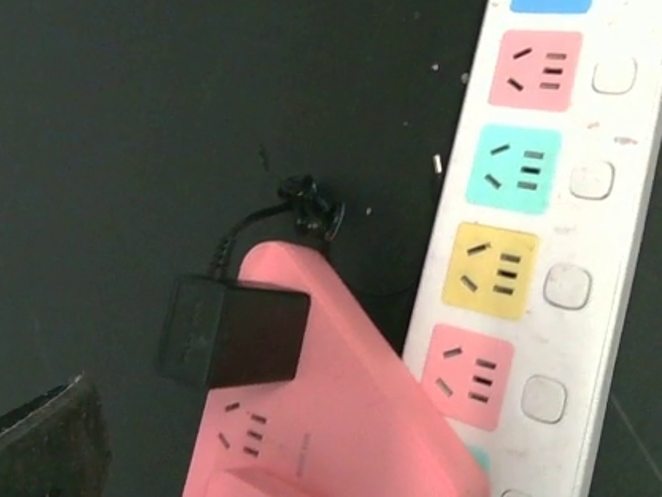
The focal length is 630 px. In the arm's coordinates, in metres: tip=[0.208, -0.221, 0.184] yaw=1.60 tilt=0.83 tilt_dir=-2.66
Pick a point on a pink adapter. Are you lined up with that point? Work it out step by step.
Pink adapter: at (337, 459)
Where the gripper would land if it went straight down: (569, 405)
Error right in the picture ~ -0.077 m
Error up in the picture ~ -0.019 m
Picture right, in the arm's axes = (cos(yaw), sin(yaw)) = (cos(1.60), sin(1.60)) = (-0.029, 1.000)
Picture up, in the arm's axes = (-sin(yaw), cos(yaw)) = (-1.000, -0.029)
Move = error right * picture right + error up * picture up = -0.077 * (-0.029, 1.000) + (-0.019) * (-1.000, -0.029) = (0.021, -0.076) m
Goal = tip + move = (0.208, -0.221) + (0.021, -0.076) = (0.229, -0.297) m
Distance to move = sqrt(0.021**2 + (-0.076)**2) = 0.079 m
Lined up (within 0.02 m)? 0.079 >= 0.02, so no
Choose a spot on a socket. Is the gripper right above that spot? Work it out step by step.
Socket: at (623, 142)
Where the gripper would land if it went straight down: (569, 405)
Error right in the picture ~ 0.027 m
Error up in the picture ~ 0.094 m
Picture right, in the arm's axes = (cos(yaw), sin(yaw)) = (cos(1.60), sin(1.60)) = (-0.029, 1.000)
Picture up, in the arm's axes = (-sin(yaw), cos(yaw)) = (-1.000, -0.029)
Move = error right * picture right + error up * picture up = 0.027 * (-0.029, 1.000) + 0.094 * (-1.000, -0.029) = (-0.095, 0.024) m
Goal = tip + move = (0.208, -0.221) + (-0.095, 0.024) = (0.113, -0.197) m
Distance to move = sqrt((-0.095)**2 + 0.024**2) = 0.098 m
Lined up (within 0.02 m)? 0.098 >= 0.02, so no
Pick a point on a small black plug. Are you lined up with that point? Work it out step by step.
Small black plug: at (234, 332)
Where the gripper would land if it went straight down: (569, 405)
Error right in the picture ~ -0.092 m
Error up in the picture ~ 0.023 m
Picture right, in the arm's axes = (cos(yaw), sin(yaw)) = (cos(1.60), sin(1.60)) = (-0.029, 1.000)
Picture up, in the arm's axes = (-sin(yaw), cos(yaw)) = (-1.000, -0.029)
Move = error right * picture right + error up * picture up = -0.092 * (-0.029, 1.000) + 0.023 * (-1.000, -0.029) = (-0.020, -0.093) m
Goal = tip + move = (0.208, -0.221) + (-0.020, -0.093) = (0.188, -0.314) m
Distance to move = sqrt((-0.020)**2 + (-0.093)**2) = 0.095 m
Lined up (within 0.02 m)? 0.095 >= 0.02, so no
